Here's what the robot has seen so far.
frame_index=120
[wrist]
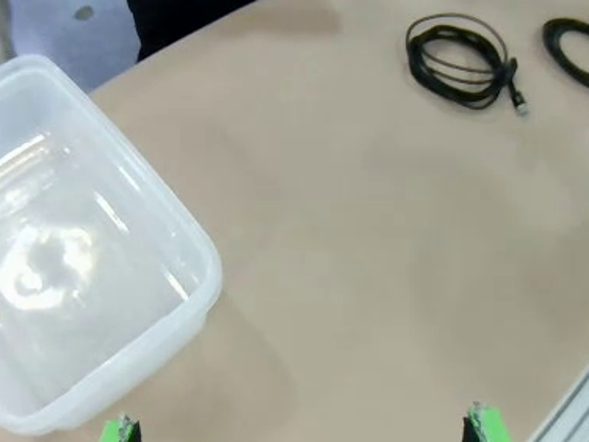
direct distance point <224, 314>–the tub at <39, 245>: 7.8in
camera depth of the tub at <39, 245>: 20.6in
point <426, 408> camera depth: 18.9in
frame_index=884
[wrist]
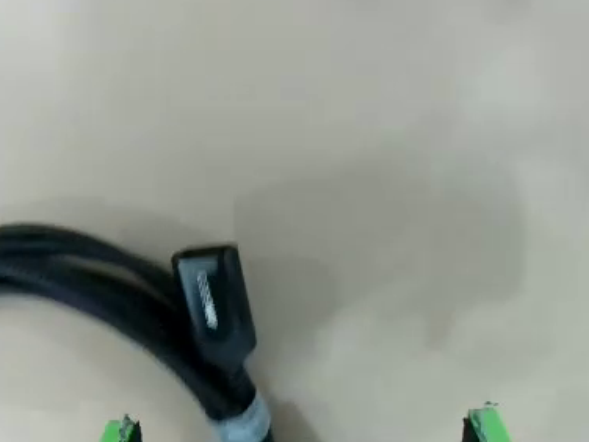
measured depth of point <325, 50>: 6.4in
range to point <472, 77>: 6.6in
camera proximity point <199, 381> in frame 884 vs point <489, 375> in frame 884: Point <199, 381> in frame 884
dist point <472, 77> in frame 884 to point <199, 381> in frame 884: 4.8in
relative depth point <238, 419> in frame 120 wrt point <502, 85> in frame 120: -8.3in
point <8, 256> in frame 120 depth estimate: 20.3in
